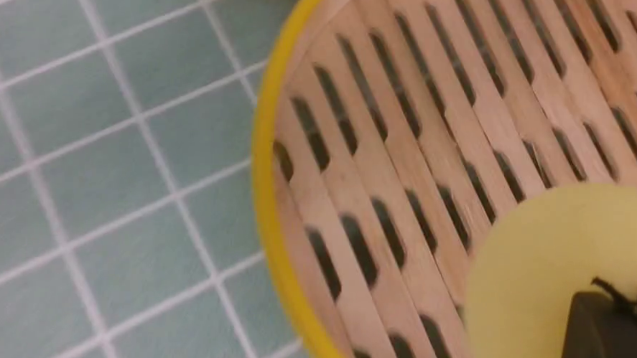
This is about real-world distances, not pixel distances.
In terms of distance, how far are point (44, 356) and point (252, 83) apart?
0.467 feet

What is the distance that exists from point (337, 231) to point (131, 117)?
0.367 ft

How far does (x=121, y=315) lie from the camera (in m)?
0.271

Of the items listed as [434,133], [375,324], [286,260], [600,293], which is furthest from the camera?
[434,133]

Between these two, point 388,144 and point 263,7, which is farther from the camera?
point 263,7

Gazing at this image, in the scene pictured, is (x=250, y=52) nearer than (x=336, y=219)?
No

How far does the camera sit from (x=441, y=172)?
0.260 metres

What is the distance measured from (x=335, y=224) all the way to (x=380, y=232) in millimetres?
18

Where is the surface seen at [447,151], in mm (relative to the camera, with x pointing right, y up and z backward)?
(53, 11, -263)

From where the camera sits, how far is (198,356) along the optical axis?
0.266 meters

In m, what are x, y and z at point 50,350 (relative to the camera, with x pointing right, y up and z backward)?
(-0.106, -0.068, -0.266)

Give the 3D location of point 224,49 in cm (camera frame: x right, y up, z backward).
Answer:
(-4.3, 6.0, -30.5)

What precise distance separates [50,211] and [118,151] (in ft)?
0.121

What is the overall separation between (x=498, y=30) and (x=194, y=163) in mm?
146

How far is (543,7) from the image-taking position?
286 millimetres

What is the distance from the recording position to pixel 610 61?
0.917ft

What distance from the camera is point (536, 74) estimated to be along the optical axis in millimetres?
277

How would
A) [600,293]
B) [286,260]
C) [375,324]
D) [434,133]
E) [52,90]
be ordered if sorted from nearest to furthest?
[600,293] → [286,260] → [375,324] → [434,133] → [52,90]

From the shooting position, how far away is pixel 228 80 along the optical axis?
0.301 metres

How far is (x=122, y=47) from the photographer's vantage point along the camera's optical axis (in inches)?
12.00

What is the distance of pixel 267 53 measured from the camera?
30.5cm

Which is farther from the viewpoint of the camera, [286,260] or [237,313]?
[237,313]
